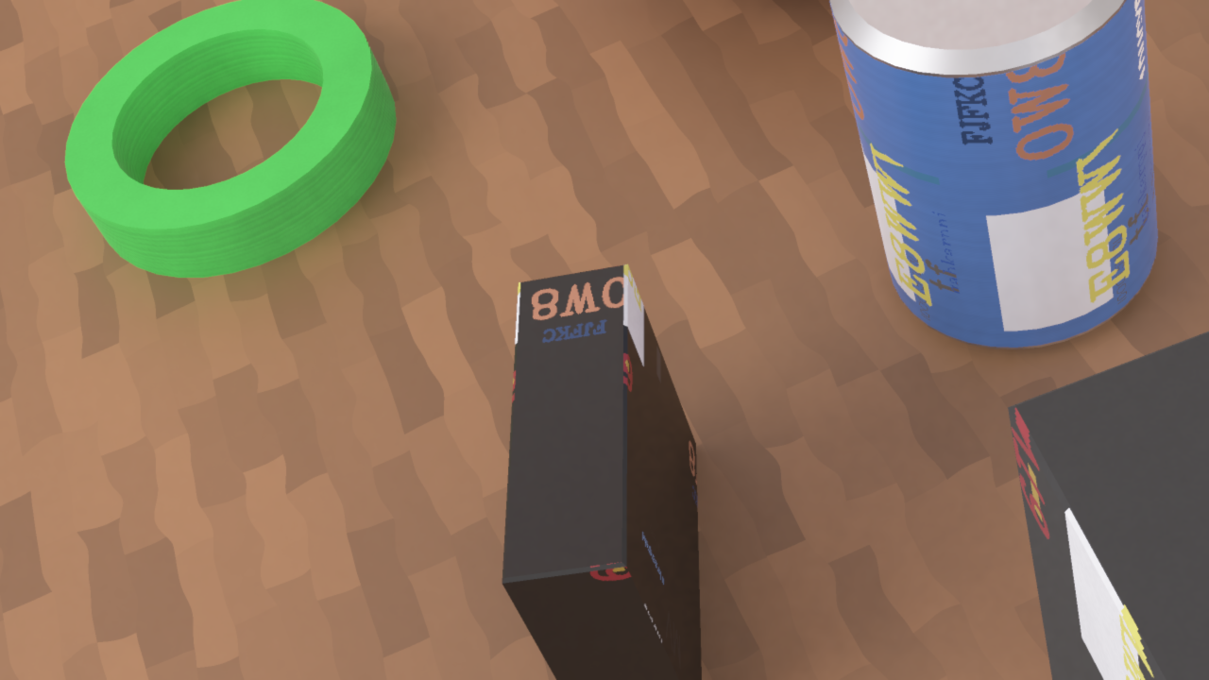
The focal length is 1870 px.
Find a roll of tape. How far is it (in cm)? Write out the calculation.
Pixel: (259, 196)
Edge pixels: (86, 210), (377, 64)
Span in the image = √((377 − 86)² + (210 − 64)²) = 326 px
Real span ≈ 10.7 cm
Distance from the camera = focal length × real span ÷ span in the image = 1870 × 10.7 ÷ 326 = 61.4 cm
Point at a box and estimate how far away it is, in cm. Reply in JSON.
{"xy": [601, 486], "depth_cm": 41.8}
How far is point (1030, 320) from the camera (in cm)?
49.4
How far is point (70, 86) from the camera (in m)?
0.699
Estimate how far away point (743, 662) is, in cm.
47.0
